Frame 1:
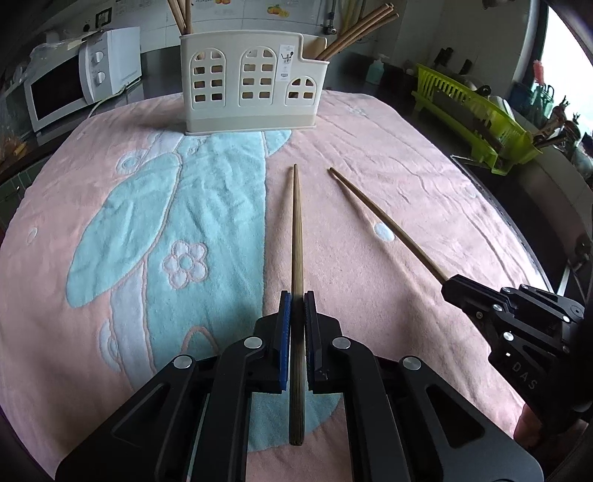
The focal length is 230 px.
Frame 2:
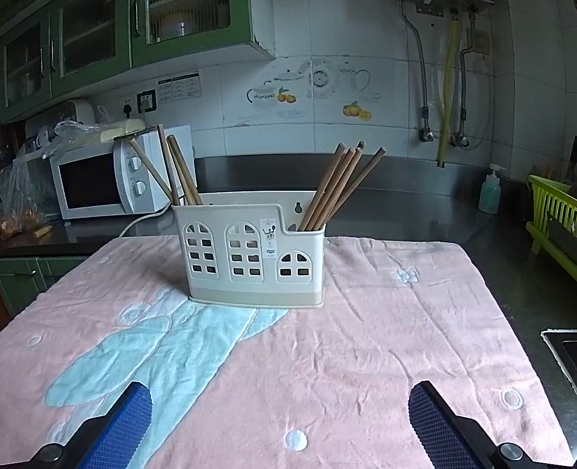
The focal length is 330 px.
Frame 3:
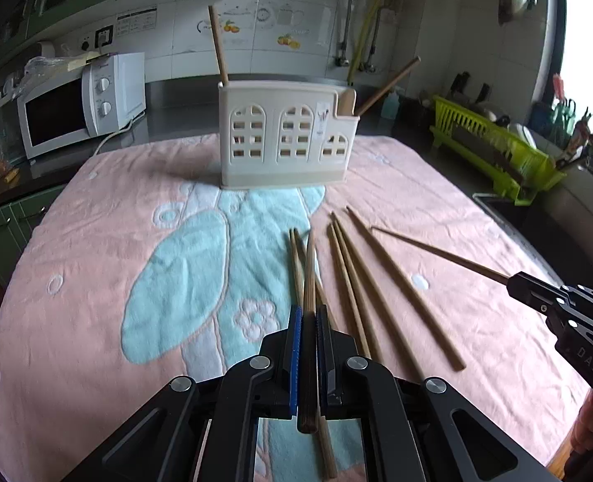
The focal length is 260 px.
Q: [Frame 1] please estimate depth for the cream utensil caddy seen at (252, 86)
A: The distance from the camera to the cream utensil caddy seen at (252, 86) is 238 millimetres.
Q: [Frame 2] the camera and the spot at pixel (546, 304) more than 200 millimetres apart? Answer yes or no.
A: yes
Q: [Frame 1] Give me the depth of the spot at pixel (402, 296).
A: Measured from the camera, the spot at pixel (402, 296) is 164 millimetres away.
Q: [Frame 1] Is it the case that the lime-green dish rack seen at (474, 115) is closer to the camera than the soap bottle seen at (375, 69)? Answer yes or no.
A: yes
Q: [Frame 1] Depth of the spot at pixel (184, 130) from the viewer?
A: The distance from the camera to the spot at pixel (184, 130) is 276 millimetres.
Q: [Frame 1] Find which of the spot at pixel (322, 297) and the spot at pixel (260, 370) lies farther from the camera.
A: Measured from the camera, the farther of the spot at pixel (322, 297) and the spot at pixel (260, 370) is the spot at pixel (322, 297).
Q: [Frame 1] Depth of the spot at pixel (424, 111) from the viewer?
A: The spot at pixel (424, 111) has a depth from the camera of 628 millimetres.
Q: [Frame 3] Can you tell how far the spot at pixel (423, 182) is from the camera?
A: The camera is separated from the spot at pixel (423, 182) by 439 millimetres.
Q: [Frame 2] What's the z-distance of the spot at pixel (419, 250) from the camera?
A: The spot at pixel (419, 250) sits 592 millimetres from the camera.
